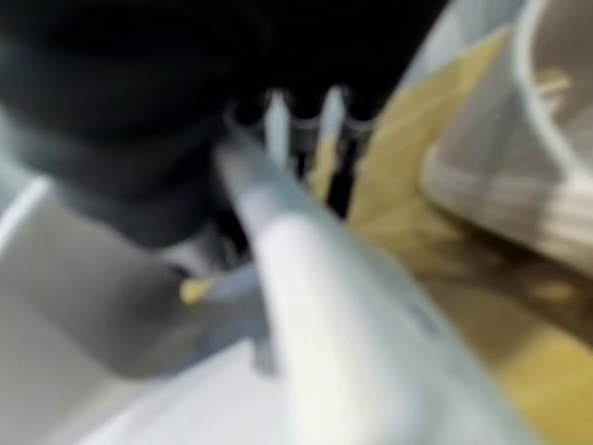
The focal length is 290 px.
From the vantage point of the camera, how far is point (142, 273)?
0.126 metres

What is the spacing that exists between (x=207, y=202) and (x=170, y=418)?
0.241 feet

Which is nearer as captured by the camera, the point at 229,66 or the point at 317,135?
the point at 229,66

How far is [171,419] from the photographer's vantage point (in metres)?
0.097

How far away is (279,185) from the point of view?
2.58 inches

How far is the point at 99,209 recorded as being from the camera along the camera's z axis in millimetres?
83

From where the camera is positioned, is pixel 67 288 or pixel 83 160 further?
pixel 67 288

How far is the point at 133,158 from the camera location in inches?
2.54

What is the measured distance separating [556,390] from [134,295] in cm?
15.7

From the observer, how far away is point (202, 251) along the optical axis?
11.4cm

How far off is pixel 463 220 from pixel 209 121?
0.400ft

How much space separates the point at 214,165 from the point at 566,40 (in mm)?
147

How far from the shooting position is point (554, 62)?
12.1 cm

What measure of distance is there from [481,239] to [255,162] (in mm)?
112

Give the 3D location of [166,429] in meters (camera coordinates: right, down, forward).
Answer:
(-0.038, 0.063, 0.094)

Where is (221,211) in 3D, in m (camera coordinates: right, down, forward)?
(-0.022, -0.009, 0.105)

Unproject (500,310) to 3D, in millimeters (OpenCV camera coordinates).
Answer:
(83, 28, 110)

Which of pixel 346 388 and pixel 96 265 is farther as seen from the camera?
pixel 96 265

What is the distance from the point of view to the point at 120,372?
125mm

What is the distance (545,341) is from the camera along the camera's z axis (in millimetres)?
99

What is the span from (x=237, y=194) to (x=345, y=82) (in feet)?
0.127
